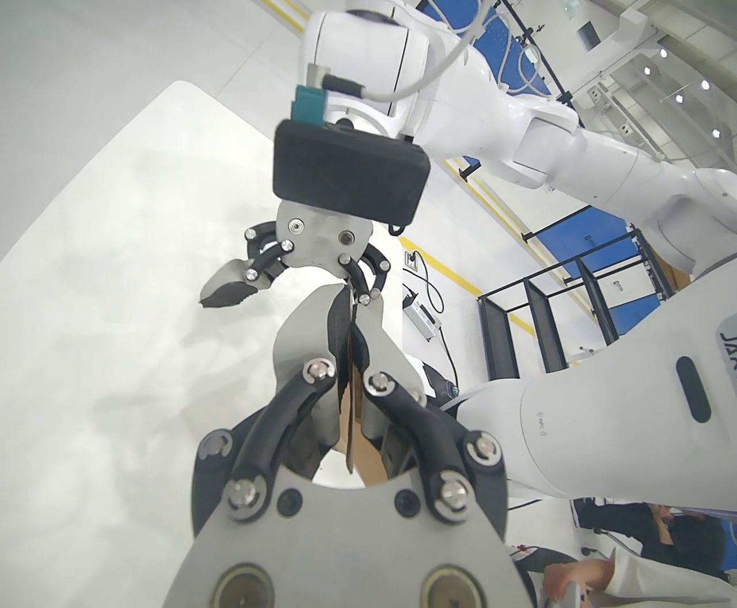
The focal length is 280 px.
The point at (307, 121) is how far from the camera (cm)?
approximately 11.1 centimeters

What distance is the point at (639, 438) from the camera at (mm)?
approximately 302 millimeters

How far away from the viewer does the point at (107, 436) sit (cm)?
approximately 26.0 centimeters

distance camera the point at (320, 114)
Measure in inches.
approximately 4.3 inches

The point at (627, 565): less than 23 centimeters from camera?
no

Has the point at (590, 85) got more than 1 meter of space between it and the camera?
yes

